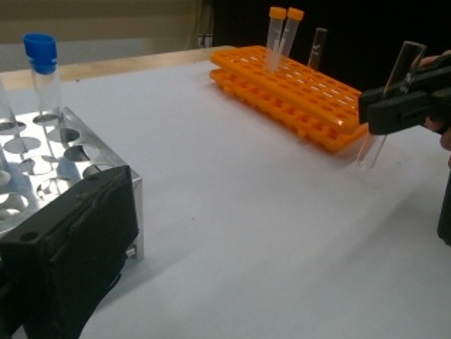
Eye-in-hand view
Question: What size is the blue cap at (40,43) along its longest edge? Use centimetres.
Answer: 2.2 centimetres

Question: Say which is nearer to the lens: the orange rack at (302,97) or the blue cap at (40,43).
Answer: The blue cap

